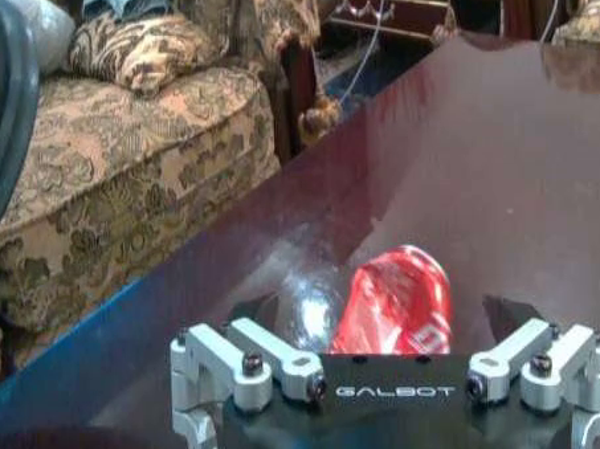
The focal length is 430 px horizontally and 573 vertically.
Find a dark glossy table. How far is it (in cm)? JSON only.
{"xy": [567, 145], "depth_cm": 52.5}
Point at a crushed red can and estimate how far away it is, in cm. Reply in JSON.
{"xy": [392, 301], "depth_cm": 27.7}
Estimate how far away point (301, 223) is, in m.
0.44
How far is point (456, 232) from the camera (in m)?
0.42
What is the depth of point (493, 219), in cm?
42.7
